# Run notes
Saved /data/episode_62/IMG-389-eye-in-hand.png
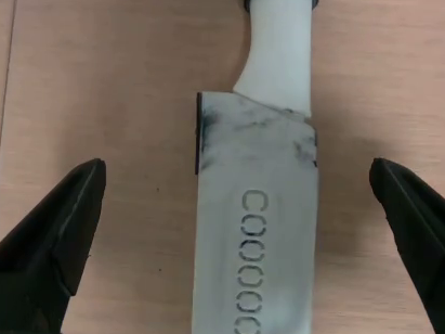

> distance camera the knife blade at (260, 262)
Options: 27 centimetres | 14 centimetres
14 centimetres
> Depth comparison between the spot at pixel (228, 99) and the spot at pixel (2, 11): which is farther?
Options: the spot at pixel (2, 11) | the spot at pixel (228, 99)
the spot at pixel (2, 11)
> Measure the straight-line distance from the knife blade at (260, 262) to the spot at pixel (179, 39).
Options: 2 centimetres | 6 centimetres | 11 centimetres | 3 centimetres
11 centimetres
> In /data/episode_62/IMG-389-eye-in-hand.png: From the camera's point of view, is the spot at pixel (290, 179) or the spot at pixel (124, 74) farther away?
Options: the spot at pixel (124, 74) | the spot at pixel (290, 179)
the spot at pixel (124, 74)
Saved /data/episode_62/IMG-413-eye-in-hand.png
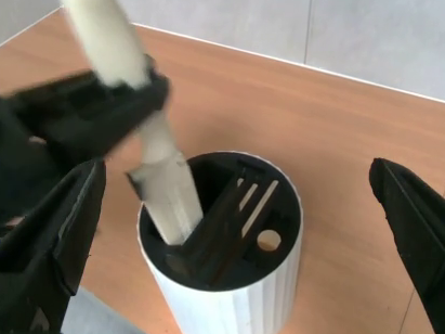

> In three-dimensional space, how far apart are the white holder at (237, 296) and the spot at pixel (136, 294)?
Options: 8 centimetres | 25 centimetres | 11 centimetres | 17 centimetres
25 centimetres
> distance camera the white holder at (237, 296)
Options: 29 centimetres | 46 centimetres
29 centimetres
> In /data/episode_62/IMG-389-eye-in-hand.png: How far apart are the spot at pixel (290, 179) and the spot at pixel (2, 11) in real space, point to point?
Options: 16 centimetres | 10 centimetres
16 centimetres
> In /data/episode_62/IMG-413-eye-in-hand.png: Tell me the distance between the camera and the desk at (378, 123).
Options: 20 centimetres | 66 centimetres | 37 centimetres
66 centimetres
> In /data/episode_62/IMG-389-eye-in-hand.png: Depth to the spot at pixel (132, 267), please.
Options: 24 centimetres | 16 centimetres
16 centimetres
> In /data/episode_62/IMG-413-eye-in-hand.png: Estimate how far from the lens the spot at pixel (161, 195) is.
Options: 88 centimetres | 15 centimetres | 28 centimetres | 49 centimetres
28 centimetres
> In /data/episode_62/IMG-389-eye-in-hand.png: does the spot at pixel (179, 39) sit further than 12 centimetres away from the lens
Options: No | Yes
Yes
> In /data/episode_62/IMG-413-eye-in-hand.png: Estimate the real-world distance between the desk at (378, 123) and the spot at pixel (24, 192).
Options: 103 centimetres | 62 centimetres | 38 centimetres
62 centimetres
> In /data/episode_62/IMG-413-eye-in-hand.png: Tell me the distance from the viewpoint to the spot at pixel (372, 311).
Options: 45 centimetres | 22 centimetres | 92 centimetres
45 centimetres
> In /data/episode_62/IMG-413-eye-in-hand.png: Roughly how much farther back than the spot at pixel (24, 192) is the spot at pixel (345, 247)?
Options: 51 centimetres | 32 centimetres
32 centimetres
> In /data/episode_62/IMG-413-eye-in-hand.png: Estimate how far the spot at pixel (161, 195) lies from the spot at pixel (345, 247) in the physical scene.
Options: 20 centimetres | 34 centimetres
34 centimetres
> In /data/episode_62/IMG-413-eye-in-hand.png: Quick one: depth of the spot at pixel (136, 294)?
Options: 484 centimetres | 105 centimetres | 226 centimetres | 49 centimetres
49 centimetres
